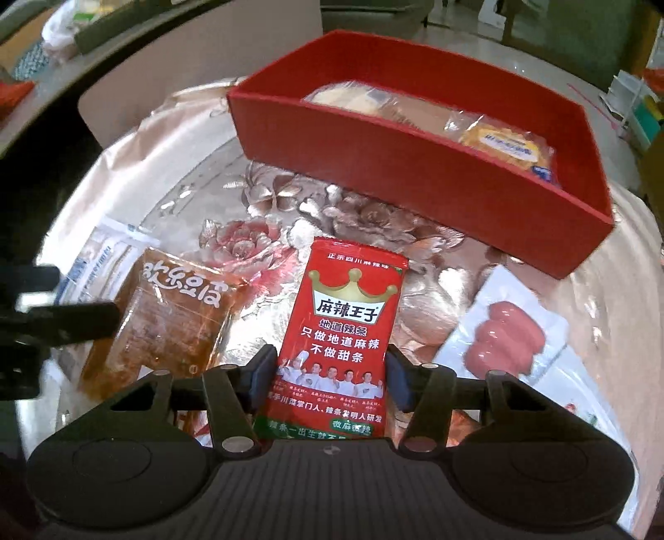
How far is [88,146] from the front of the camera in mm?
247

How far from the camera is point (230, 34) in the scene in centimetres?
34.4

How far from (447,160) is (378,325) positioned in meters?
0.102

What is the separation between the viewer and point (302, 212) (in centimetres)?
21.8

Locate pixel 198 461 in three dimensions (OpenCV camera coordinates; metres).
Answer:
(-0.025, 0.034, 0.048)

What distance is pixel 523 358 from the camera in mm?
149

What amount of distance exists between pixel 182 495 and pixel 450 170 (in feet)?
0.614

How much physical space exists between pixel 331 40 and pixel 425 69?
106 millimetres

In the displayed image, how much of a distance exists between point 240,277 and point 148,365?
8.2 centimetres

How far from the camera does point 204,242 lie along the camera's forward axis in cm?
21.2

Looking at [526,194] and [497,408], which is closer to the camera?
[497,408]

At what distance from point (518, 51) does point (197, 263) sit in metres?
1.763

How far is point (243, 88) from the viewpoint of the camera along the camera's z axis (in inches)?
7.94

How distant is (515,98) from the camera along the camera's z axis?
23.1cm

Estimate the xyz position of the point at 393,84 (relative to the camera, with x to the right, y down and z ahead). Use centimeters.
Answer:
(7.0, -22.2, 29.4)

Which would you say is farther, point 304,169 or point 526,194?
point 304,169

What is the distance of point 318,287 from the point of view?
15.1cm

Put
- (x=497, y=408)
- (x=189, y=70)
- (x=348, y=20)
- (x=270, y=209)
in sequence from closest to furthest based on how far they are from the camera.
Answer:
(x=497, y=408), (x=270, y=209), (x=189, y=70), (x=348, y=20)

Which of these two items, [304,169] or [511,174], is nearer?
[511,174]

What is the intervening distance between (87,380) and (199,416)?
8.8cm

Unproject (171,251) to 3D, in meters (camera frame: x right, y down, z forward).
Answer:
(-0.121, -0.023, 0.211)

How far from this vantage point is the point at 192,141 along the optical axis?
27.5 centimetres

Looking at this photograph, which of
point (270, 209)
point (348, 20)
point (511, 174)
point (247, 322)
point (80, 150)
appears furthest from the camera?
point (348, 20)
